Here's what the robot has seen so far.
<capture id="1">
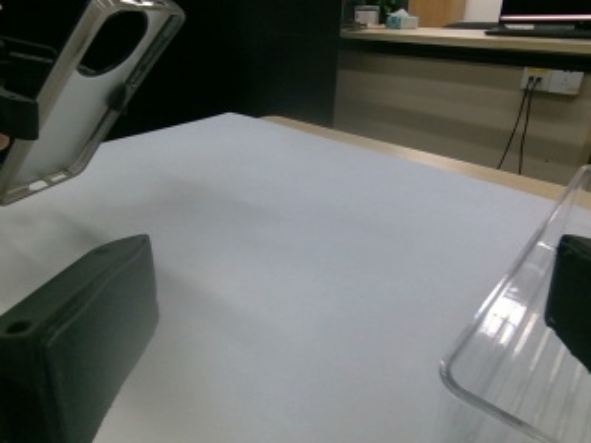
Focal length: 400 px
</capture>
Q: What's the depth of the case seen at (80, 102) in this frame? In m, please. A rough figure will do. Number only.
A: 0.26
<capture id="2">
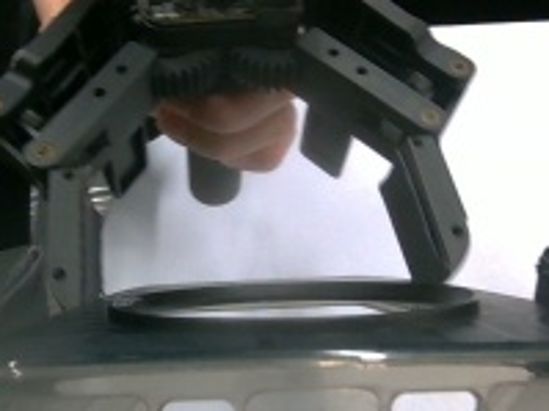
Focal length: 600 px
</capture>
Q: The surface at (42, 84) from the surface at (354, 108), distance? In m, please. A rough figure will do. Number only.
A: 0.09
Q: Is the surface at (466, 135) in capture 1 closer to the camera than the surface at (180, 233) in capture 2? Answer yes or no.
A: no
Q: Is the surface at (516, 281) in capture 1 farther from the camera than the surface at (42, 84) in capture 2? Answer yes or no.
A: yes
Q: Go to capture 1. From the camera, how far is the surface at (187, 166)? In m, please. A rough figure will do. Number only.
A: 0.51
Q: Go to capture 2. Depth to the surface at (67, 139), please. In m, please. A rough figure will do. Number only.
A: 0.15
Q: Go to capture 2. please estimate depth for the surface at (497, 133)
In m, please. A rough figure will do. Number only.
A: 0.39
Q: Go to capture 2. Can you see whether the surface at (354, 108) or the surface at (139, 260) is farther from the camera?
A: surface at (139, 260)
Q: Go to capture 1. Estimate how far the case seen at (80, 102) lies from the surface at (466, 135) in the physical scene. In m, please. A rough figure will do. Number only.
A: 1.51
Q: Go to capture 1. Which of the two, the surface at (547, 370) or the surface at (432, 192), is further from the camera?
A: surface at (432, 192)
